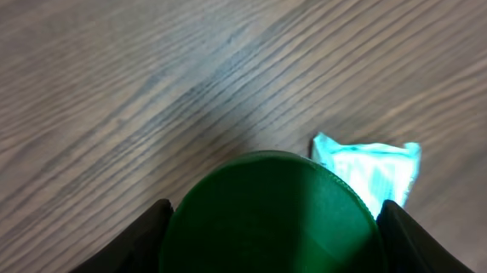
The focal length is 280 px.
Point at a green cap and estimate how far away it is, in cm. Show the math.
Position in the image: (271, 217)
Opposite edges: (175, 211), (369, 211)
Span in pixels = 369 - 175 = 194 px
Actual span ≈ 5.5 cm
Depth = focal length * actual span / span in pixels = 280 * 5.5 / 194 = 7.9 cm
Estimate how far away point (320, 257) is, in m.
0.076
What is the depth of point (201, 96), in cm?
21.2
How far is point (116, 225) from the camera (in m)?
0.204
